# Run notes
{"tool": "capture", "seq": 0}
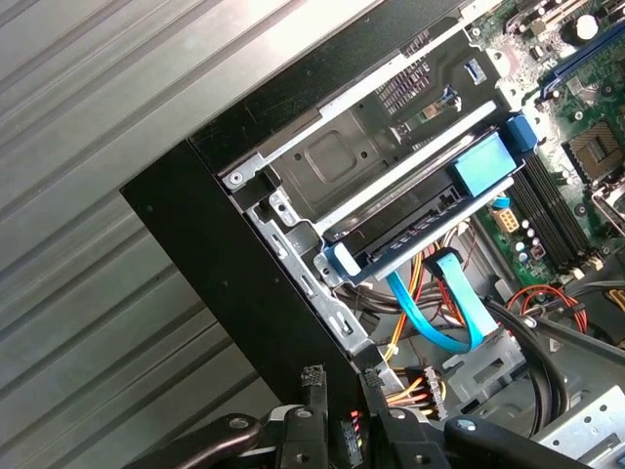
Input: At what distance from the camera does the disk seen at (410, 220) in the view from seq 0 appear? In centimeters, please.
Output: 19.0 centimeters
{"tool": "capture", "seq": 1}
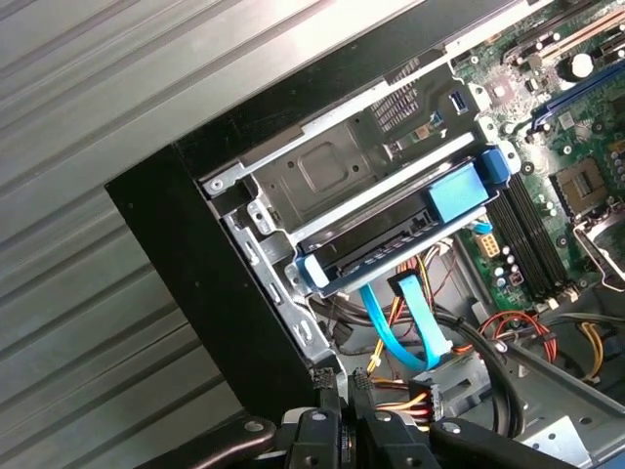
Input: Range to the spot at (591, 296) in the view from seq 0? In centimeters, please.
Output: 36.1 centimeters
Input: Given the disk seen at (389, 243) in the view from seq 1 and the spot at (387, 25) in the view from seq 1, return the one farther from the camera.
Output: The disk seen at (389, 243) in the view from seq 1
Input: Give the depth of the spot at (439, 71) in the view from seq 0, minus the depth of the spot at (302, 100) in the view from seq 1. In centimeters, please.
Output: 5.1 centimeters
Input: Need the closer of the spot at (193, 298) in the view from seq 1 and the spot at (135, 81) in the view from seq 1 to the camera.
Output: The spot at (193, 298) in the view from seq 1
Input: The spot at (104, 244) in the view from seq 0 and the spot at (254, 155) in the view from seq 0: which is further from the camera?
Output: The spot at (104, 244) in the view from seq 0
